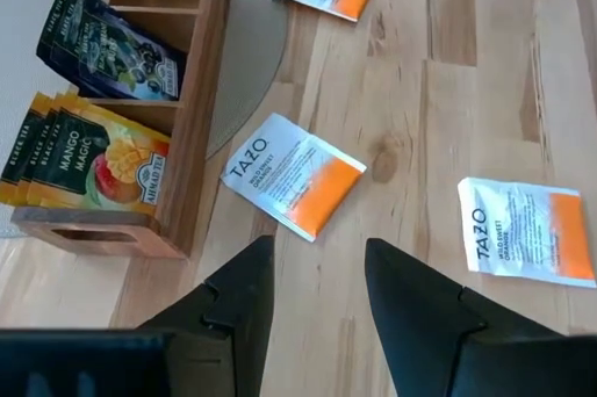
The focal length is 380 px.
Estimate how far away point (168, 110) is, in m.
0.23
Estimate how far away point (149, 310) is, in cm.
22.8
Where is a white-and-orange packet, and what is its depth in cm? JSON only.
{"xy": [288, 171], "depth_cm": 26.1}
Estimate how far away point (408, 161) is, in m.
0.27
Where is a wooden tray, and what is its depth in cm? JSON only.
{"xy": [172, 17], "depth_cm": 27.4}
